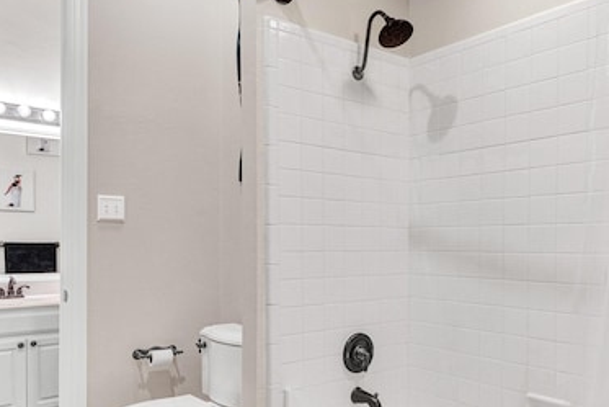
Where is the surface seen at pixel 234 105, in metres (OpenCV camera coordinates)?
(-0.35, -0.49, 2.85)

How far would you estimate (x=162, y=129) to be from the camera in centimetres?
273

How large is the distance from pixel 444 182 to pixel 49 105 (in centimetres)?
288

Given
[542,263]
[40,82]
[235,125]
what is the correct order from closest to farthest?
[542,263]
[235,125]
[40,82]

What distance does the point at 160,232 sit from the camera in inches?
106

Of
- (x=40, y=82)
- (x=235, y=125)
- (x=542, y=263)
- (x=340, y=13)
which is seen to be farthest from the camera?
(x=40, y=82)

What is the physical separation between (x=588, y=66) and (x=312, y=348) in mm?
1387

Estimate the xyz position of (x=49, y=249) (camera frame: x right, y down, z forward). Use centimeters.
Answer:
(-174, 32, 383)

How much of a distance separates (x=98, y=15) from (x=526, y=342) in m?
2.28

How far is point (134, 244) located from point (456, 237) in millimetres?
1474

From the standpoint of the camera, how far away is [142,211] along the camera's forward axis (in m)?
2.64

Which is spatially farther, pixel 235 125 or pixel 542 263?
pixel 235 125

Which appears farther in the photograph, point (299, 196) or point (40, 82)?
point (40, 82)

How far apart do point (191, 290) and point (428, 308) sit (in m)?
1.20

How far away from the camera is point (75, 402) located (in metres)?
2.38

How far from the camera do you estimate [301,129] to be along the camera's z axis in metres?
2.10

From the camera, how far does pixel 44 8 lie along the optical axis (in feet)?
11.5

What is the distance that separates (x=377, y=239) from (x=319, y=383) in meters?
0.64

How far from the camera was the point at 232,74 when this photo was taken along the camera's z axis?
9.46 ft

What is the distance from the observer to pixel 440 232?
2.25 meters

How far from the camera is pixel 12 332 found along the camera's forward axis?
3.21 meters

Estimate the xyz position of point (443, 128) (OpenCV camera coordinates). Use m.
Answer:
(0.58, -0.31, 2.27)
